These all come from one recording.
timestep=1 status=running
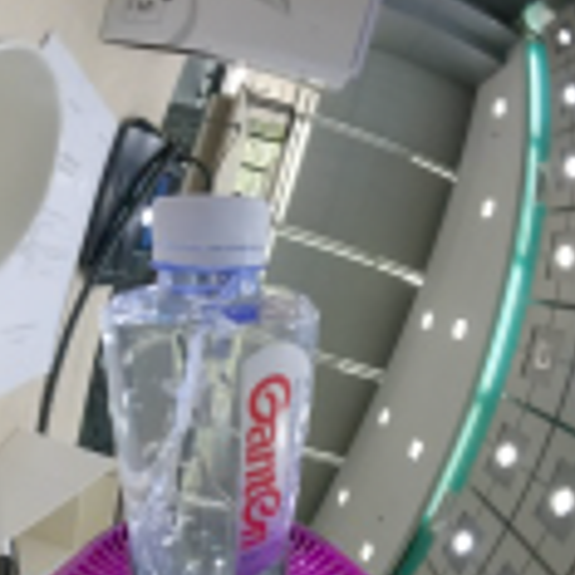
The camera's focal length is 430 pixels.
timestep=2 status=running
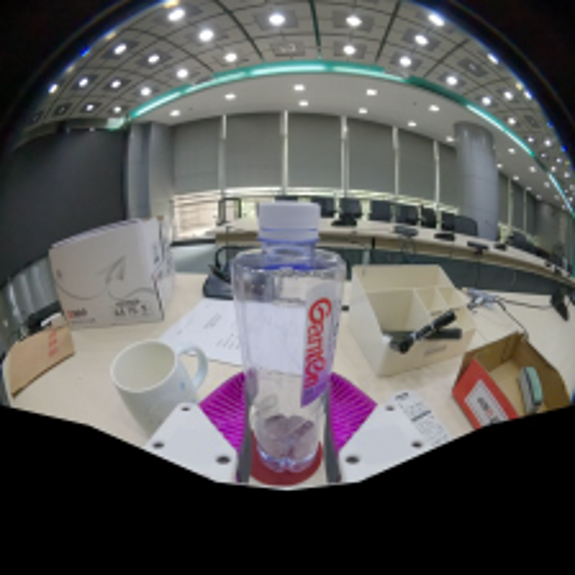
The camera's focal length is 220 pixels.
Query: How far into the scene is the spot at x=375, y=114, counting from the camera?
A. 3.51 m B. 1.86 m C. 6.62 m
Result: A.
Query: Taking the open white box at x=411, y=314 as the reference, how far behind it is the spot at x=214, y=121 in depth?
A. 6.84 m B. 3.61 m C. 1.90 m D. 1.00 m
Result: B.
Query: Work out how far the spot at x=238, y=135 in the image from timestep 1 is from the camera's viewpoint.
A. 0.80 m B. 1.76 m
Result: B.
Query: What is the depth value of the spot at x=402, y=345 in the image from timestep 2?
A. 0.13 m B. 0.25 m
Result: B.
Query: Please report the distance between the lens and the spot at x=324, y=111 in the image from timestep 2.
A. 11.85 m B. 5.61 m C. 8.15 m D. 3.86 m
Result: D.
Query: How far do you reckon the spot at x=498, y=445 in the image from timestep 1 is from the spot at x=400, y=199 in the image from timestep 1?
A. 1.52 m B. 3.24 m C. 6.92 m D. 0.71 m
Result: B.
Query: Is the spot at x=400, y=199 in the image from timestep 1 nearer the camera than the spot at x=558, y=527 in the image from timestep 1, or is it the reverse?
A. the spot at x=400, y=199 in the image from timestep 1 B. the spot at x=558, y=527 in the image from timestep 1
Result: B.
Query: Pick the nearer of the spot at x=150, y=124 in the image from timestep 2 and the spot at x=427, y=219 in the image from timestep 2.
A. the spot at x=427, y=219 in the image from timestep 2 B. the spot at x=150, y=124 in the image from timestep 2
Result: B.
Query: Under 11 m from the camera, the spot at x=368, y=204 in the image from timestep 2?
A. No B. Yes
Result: B.
